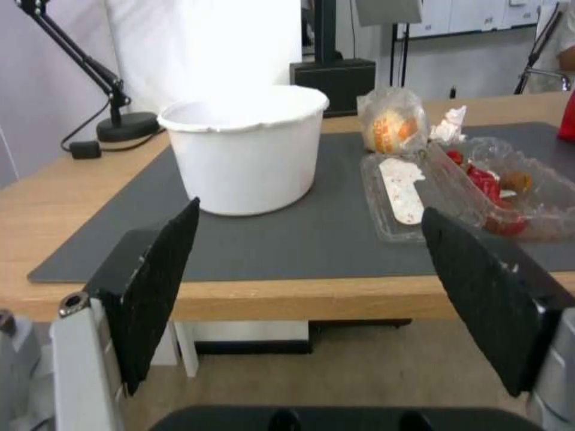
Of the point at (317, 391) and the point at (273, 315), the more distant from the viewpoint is the point at (317, 391).
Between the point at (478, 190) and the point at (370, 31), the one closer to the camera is the point at (478, 190).
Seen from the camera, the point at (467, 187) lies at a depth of 32.8 cm.
